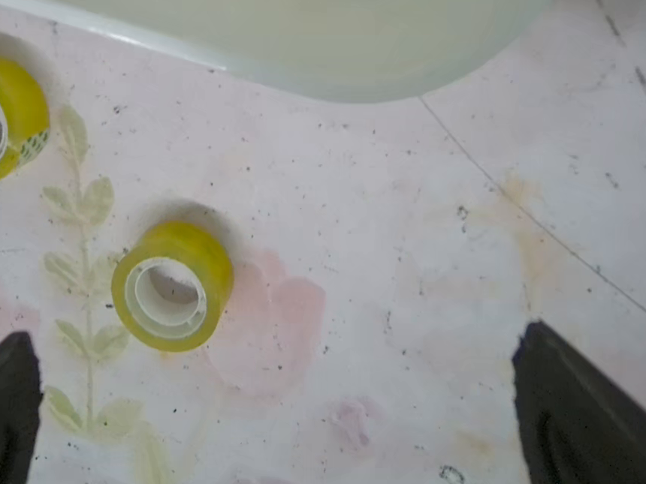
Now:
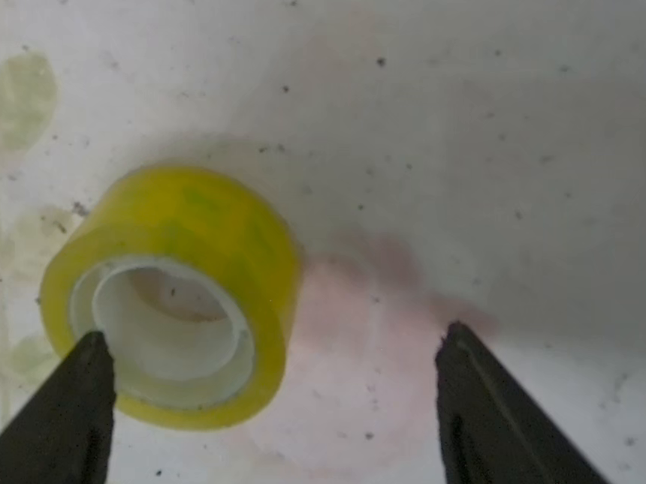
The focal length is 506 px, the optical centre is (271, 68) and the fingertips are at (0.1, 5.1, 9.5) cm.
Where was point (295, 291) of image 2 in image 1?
[228, 281]
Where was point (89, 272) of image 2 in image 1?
[131, 272]
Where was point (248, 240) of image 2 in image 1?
[204, 252]
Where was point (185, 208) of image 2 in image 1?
[175, 236]
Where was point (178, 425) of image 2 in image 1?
[170, 349]
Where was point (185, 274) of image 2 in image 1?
[172, 269]
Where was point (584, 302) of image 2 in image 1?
[359, 274]
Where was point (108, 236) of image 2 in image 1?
[140, 252]
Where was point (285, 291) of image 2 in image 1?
[223, 278]
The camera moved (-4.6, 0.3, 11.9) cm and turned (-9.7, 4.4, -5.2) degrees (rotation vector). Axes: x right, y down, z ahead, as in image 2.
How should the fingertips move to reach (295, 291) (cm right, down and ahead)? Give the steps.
In image 1: (228, 281)
Lens distortion: small
Without the rotation = (228, 281) rotated by (9.7, -4.4, 5.2) degrees = (177, 182)
Parallax in x = 177 − 295 = -118 px
Pixels from centre = 177 − 271 = -94 px
Depth = (focal length × move right − pixels from centre × move ahead) ÷ parallax = (506 × (-4.6) − (-94) × 11.9) ÷ (-118) = (-2327.6 − (-1118.6)) ÷ (-118) = -1209 ÷ (-118) = 10.2 cm
Right of the camera ≈ 0.5 cm
Down from the camera ≈ 4.3 cm
Offset = (right, down, depth) − fingertips = (0.5, 4.3, 10.2) − (0.1, 5.1, 9.5) = (0.4, -0.8, 0.7) cm
Would the fingertips close on that exact spot? maybe
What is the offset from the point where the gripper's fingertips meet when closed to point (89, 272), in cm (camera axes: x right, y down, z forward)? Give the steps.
In image 1: (131, 272)
Lens distortion: small, but non-square pixels can throw off triangulation
Depth ≈ 9.1 cm
Right of the camera ≈ -3.3 cm
Down from the camera ≈ 3.4 cm
Offset = (right, down, depth) − fingertips = (-3.3, 3.4, 9.1) − (0.1, 5.1, 9.5) = (-3.4, -1.7, -0.4) cm
Would the fingertips close on that exact spot? maybe
